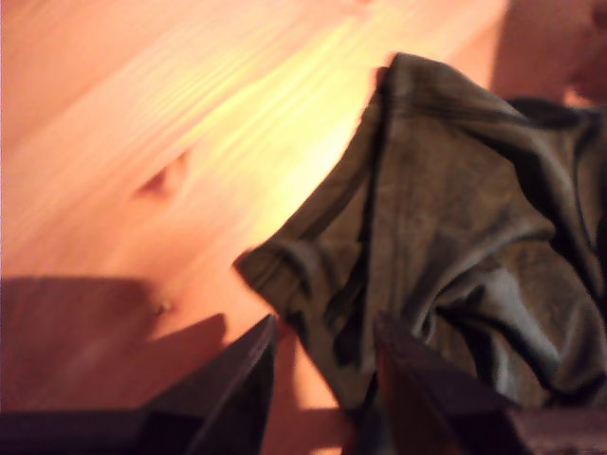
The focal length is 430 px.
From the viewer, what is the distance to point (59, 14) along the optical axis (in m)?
0.193

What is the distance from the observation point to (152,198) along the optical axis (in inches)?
7.50

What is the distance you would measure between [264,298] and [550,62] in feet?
0.597

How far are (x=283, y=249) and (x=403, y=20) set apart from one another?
12.6 centimetres

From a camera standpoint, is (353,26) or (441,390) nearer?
(441,390)

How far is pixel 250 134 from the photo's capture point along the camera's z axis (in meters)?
0.197

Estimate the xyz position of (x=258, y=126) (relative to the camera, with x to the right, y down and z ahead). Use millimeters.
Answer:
(-26, -51, 198)

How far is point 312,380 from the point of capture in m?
0.192

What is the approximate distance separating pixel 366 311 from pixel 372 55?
121 mm

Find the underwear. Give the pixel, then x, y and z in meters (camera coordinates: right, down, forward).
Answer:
[454, 217], at (0.063, -0.008, 0.192)

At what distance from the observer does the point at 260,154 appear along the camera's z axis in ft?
0.646

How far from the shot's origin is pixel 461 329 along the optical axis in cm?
19.4

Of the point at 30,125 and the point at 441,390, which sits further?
the point at 30,125

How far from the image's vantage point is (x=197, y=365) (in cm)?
18.7

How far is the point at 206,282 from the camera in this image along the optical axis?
0.624 feet

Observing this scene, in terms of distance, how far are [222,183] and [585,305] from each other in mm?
166

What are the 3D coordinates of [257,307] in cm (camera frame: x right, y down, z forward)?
(-2.5, 3.2, 19.2)
